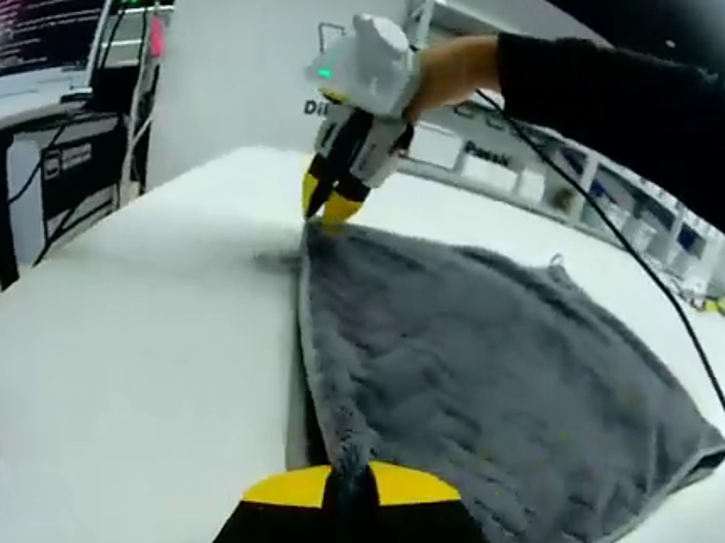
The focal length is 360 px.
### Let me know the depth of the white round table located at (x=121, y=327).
Somewhere near 16.6 cm.

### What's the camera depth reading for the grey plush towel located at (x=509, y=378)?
It's 20.7 cm away.

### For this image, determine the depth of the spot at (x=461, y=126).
Looks like 290.8 cm.

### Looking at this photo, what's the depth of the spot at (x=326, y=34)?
Looks like 242.6 cm.

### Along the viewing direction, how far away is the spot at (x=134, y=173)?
The camera is 240.0 cm from the spot at (x=134, y=173).

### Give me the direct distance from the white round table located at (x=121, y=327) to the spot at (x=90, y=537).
About 12.3 cm apart.

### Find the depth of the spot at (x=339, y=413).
Maybe 14.4 cm.

